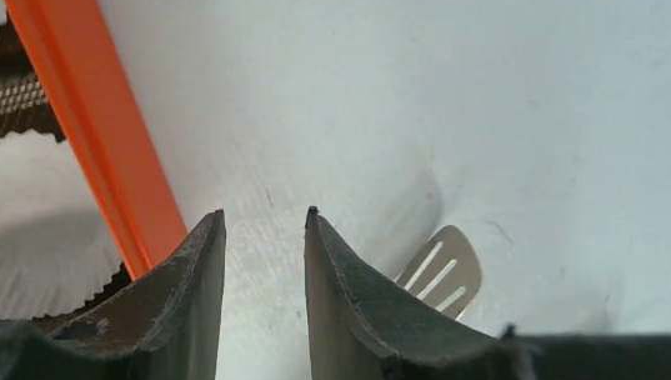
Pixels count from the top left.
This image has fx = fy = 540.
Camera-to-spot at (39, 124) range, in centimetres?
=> 20.3 cm
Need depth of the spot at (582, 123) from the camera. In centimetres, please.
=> 23.2 cm
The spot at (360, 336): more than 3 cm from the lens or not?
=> yep
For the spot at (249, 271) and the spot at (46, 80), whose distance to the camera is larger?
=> the spot at (249, 271)
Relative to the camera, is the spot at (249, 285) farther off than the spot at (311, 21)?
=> yep
